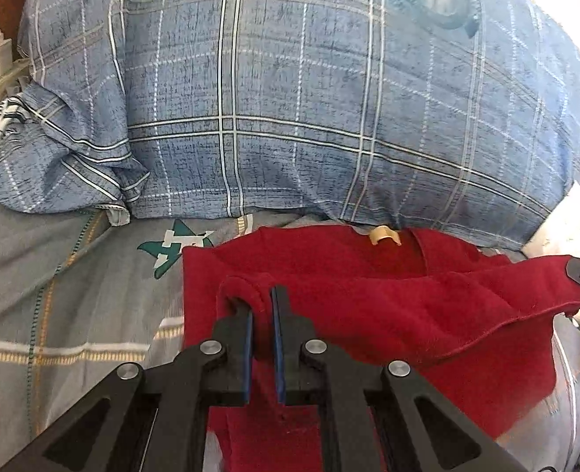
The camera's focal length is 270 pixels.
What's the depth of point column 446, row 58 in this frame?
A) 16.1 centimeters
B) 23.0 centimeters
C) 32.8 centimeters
B) 23.0 centimeters

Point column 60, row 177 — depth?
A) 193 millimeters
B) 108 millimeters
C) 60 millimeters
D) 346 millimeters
A) 193 millimeters

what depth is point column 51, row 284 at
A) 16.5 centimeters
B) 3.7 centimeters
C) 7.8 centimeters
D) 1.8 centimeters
A) 16.5 centimeters

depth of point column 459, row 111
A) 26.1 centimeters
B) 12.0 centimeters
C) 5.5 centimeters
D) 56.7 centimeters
A) 26.1 centimeters

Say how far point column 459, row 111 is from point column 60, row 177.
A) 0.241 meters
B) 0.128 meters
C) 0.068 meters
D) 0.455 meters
D) 0.455 meters

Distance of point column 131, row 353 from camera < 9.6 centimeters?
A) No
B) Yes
A) No

